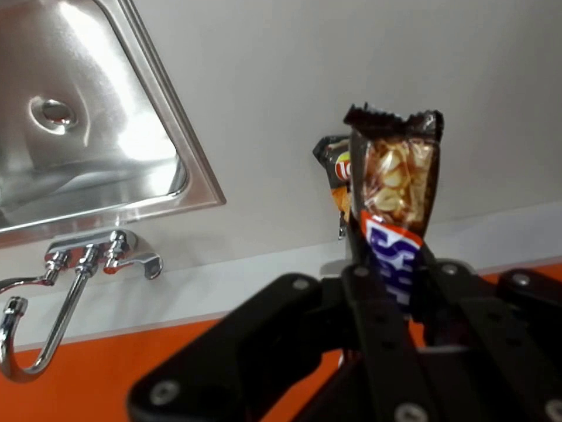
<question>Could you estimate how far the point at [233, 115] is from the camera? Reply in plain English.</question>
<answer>It's 55.7 cm away.</answer>
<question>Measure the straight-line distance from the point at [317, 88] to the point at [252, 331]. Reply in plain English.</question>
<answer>It's about 46.5 cm.</answer>
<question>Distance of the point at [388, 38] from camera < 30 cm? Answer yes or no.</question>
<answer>No.</answer>
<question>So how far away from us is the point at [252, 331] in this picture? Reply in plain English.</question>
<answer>Roughly 10.1 cm.</answer>
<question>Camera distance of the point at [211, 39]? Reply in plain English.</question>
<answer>Depth: 49.2 cm.</answer>
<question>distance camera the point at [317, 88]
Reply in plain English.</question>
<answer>Roughly 52.7 cm.</answer>
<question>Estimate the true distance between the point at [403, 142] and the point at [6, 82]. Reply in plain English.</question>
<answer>My estimate is 66.0 cm.</answer>
